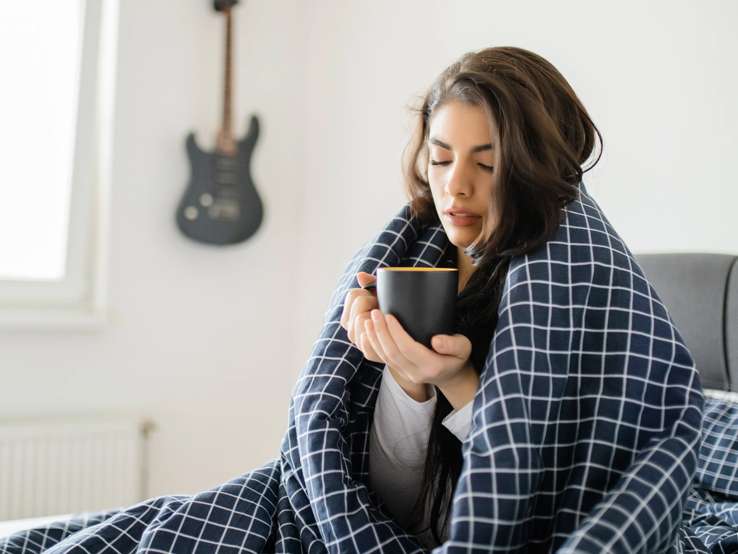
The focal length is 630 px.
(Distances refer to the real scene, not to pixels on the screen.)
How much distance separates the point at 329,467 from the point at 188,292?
5.05 ft

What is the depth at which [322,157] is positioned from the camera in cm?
234

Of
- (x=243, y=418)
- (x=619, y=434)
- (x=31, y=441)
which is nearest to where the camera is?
(x=619, y=434)

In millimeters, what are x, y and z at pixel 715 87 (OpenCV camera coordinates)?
(689, -376, 1268)

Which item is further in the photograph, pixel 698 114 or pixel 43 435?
pixel 43 435

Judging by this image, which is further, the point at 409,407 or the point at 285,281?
the point at 285,281

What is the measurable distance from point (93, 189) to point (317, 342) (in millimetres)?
1534

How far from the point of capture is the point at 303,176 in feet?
8.01

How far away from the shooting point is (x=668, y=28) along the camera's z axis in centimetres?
134

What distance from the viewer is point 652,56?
1.37m

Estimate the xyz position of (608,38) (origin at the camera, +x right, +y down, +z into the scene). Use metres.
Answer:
(0.55, -0.54, 1.44)

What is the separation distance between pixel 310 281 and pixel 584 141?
1626 millimetres

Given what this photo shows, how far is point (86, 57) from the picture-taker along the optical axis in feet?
6.72

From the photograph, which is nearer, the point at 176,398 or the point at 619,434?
the point at 619,434

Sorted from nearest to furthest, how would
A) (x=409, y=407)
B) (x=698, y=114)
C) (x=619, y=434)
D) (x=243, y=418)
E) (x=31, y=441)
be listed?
(x=619, y=434)
(x=409, y=407)
(x=698, y=114)
(x=31, y=441)
(x=243, y=418)

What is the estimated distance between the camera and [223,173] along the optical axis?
2.18 meters

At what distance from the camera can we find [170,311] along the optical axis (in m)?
2.16

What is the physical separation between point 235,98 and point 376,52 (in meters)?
0.54

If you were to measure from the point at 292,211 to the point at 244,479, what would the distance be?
5.33ft

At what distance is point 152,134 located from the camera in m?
2.10

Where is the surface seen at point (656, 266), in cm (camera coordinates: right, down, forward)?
(56, -2, 124)

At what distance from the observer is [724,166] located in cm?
126

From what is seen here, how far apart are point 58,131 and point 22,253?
1.38 feet
